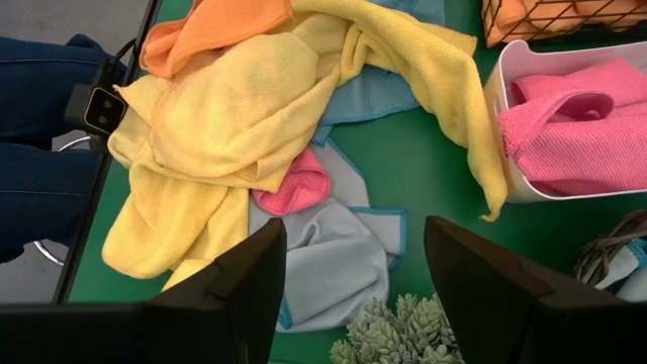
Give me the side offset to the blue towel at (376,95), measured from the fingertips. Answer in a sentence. The lateral move that lines the hand up with the blue towel at (376,95) is 0.047m to the right.
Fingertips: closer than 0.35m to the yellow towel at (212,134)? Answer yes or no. Yes.
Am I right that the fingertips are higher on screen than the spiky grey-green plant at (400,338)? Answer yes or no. Yes.
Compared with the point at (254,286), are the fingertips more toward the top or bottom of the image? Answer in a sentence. The fingertips are closer to the top edge than the point at (254,286).
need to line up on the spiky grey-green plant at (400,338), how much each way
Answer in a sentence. Centering the claw on the spiky grey-green plant at (400,338) means moving it 0.042m to the right and 0.119m down.
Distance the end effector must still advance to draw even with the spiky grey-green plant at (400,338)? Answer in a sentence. For the fingertips to be even with the spiky grey-green plant at (400,338), the arm must advance 0.072m.
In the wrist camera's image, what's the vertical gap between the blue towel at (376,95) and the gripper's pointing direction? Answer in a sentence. The up/down offset of the blue towel at (376,95) from the tool axis, in the gripper's own frame, is 0.019m up.
